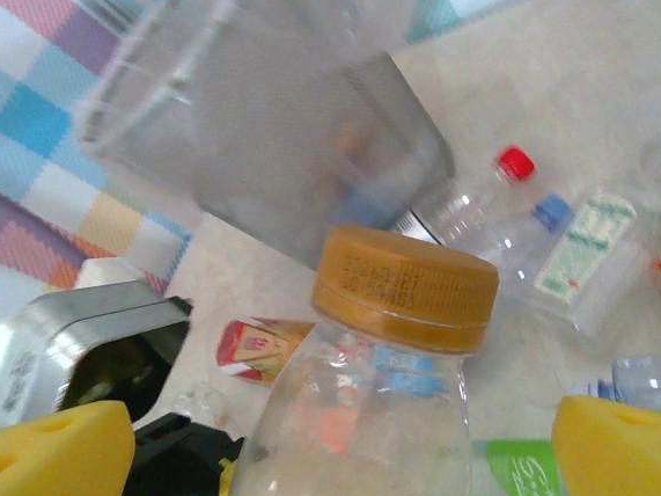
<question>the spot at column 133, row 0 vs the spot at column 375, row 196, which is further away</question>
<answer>the spot at column 133, row 0</answer>
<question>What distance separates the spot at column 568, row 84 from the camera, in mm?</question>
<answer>434 millimeters</answer>
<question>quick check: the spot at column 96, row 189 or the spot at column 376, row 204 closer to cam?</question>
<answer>the spot at column 376, row 204</answer>
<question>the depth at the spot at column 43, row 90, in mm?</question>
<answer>726 millimeters</answer>
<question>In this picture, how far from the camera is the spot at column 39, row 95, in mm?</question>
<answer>721 millimeters</answer>
